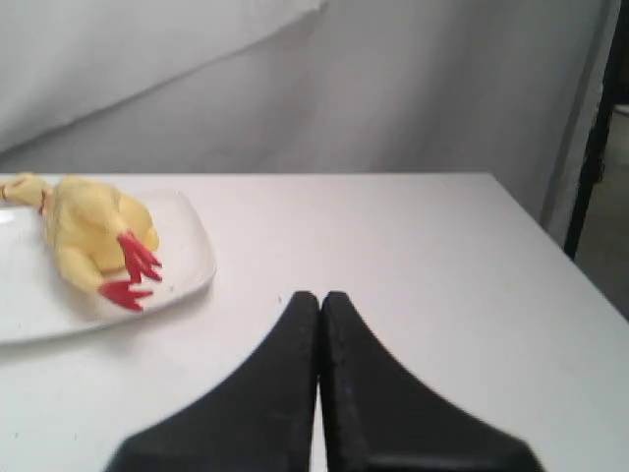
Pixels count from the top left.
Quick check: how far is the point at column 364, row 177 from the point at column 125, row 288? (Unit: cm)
39.4 cm

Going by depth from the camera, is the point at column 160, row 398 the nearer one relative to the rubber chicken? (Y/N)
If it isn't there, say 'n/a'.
Y

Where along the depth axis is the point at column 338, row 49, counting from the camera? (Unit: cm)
84.4 cm

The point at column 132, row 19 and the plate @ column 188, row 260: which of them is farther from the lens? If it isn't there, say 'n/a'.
the point at column 132, row 19

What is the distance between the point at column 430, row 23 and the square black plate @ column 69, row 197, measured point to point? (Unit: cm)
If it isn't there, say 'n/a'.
n/a

